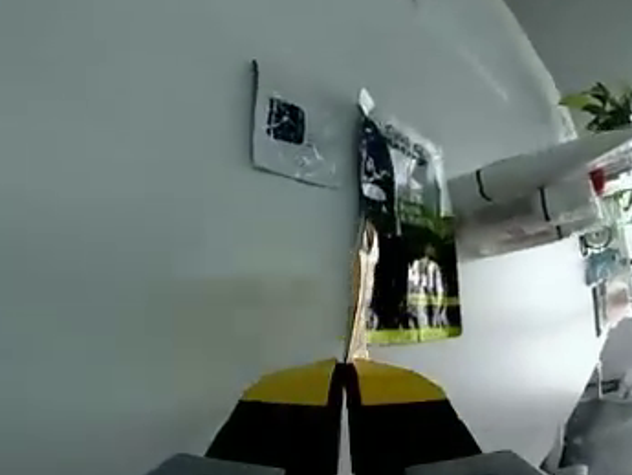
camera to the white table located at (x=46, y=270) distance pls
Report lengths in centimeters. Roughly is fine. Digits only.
11
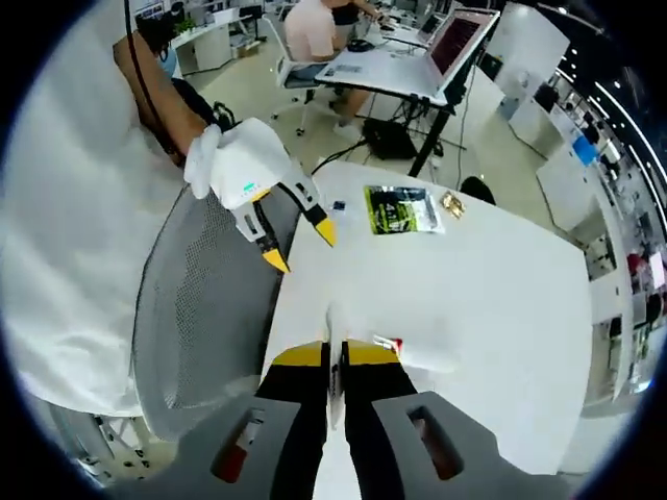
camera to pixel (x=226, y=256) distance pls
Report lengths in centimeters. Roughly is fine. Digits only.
29
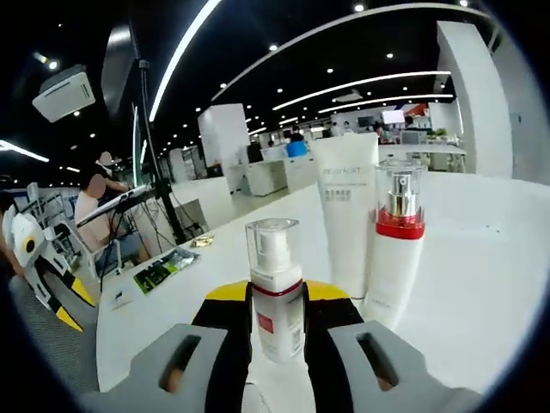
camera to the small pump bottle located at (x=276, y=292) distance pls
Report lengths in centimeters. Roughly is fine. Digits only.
9
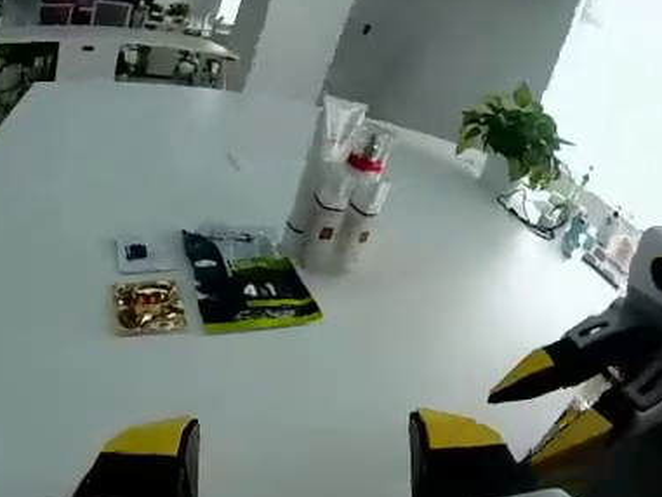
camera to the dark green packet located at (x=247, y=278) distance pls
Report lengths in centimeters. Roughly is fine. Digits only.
36
